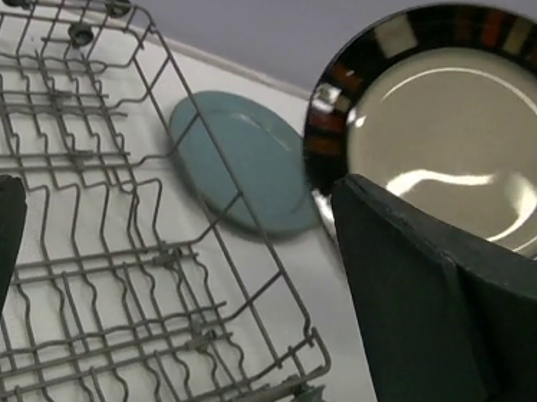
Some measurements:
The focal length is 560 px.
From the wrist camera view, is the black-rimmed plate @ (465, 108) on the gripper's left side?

No.

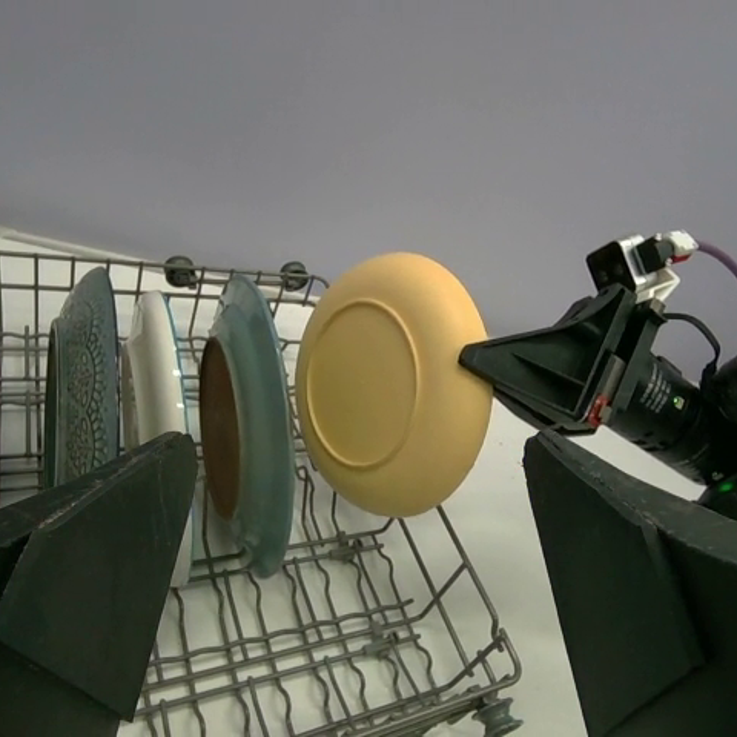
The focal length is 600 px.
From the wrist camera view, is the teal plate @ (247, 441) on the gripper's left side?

Yes.

